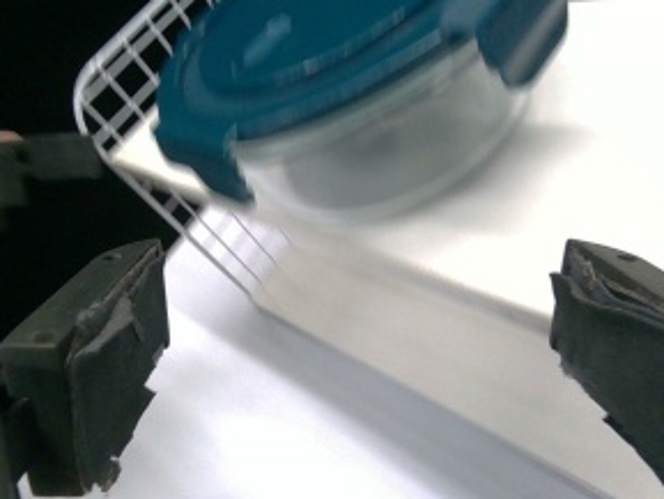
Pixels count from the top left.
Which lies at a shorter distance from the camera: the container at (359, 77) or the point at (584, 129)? The container at (359, 77)
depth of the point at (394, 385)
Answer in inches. About 14.8 in
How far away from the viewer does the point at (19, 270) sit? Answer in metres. About 1.028 m
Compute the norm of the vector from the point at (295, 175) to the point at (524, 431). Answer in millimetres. About 232 mm
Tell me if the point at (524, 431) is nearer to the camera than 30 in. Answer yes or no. Yes
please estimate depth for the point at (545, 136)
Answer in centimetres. About 18.3 cm
